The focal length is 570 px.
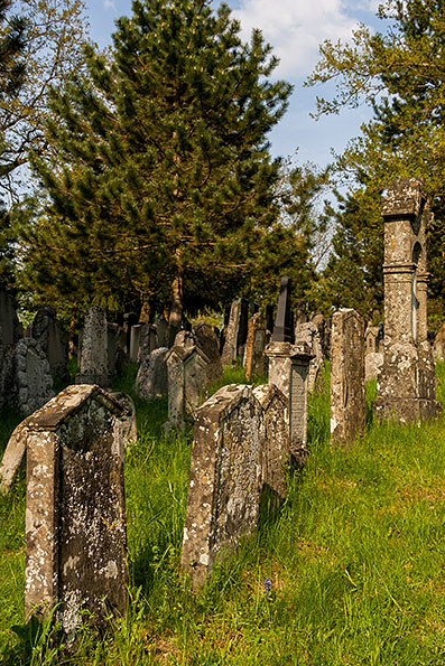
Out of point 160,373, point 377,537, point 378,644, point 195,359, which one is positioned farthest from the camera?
point 160,373

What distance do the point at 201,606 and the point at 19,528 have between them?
76.0 inches

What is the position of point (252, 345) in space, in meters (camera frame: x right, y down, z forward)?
(0.71, 0.29, 13.57)

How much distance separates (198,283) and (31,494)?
2016cm

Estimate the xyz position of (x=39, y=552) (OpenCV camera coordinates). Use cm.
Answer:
(-82, 99, 262)

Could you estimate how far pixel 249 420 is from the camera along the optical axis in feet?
12.2

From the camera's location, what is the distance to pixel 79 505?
108 inches

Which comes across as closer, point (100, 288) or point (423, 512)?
point (423, 512)

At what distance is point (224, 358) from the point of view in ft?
56.3

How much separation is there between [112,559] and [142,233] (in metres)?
15.6

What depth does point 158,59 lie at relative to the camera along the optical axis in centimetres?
1870

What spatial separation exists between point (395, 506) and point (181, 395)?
3.78 metres

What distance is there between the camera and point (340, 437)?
6.37 metres

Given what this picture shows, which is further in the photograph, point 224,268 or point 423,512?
point 224,268

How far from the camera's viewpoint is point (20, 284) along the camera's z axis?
1940 cm

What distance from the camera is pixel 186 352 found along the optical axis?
8.14 m

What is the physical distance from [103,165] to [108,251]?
3.49 meters

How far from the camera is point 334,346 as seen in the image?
654cm

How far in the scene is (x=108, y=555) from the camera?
2903mm

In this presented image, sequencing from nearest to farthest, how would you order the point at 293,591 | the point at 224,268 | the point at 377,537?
the point at 293,591, the point at 377,537, the point at 224,268

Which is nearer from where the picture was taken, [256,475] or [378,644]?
[378,644]

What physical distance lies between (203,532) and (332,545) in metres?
1.12

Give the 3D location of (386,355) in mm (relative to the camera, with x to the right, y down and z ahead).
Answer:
(2239, 305, 7859)
